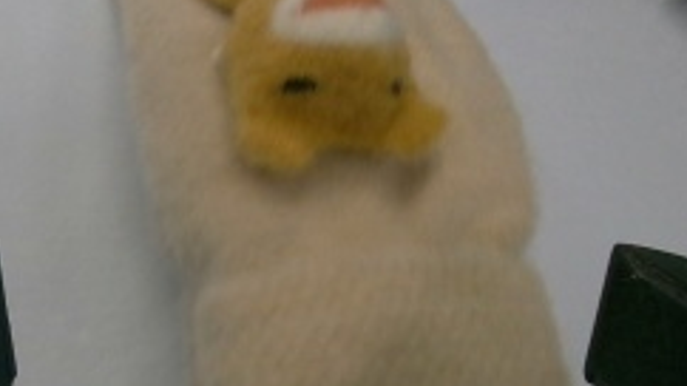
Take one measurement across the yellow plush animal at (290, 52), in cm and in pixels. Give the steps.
Real span ≈ 3.6 cm
Edges: (222, 70), (395, 25)
Apparent span = √((395 - 222)² + (70 - 25)²) = 179 px
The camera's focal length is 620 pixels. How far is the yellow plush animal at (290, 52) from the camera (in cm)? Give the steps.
Distance from the camera = focal length × real span / apparent span = 620 × 3.6 / 179 = 12.5 cm
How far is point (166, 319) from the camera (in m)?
0.154
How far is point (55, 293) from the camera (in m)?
0.153
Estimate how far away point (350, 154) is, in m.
0.127
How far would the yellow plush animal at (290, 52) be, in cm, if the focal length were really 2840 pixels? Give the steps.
Distance from the camera = focal length × real span / apparent span = 2840 × 3.6 / 179 = 57.1 cm
